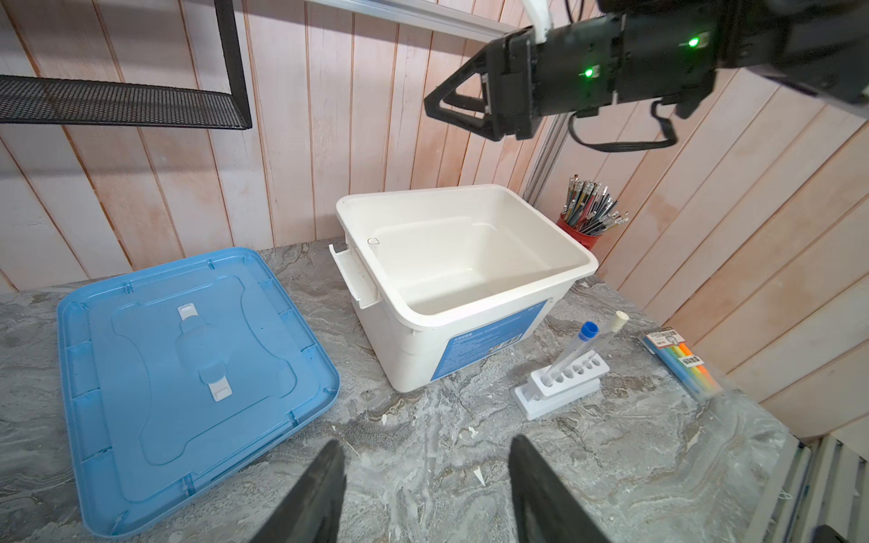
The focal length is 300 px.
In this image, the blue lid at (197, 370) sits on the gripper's left.
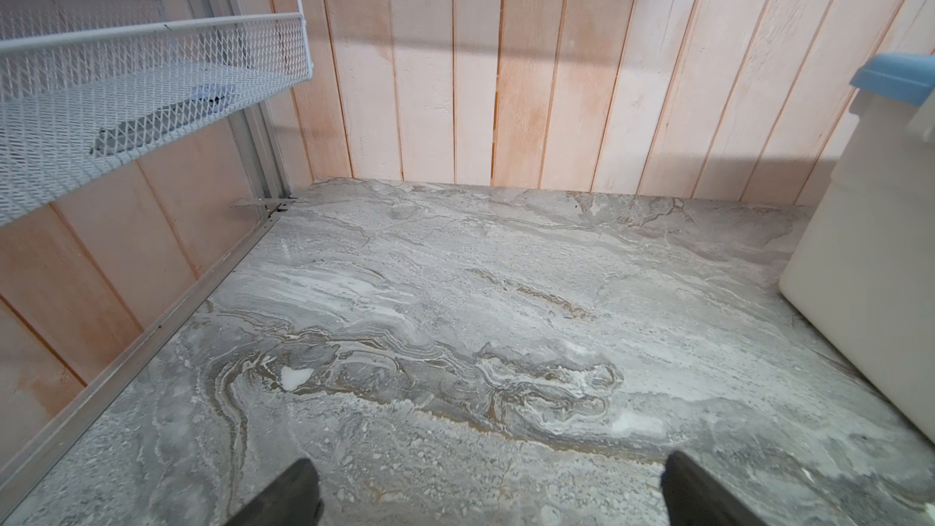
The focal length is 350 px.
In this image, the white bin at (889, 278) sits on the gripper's right.
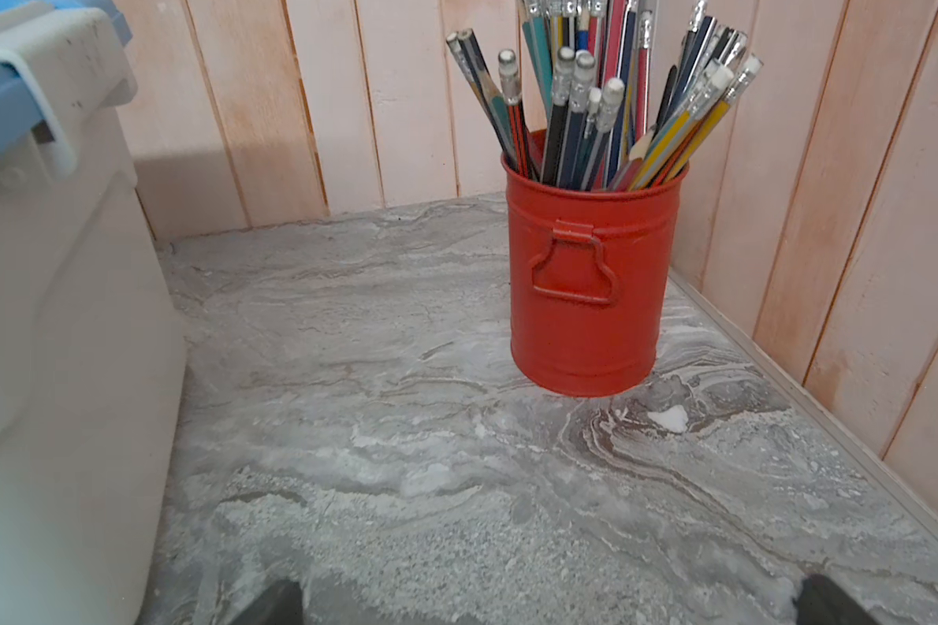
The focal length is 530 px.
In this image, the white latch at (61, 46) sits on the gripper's left.
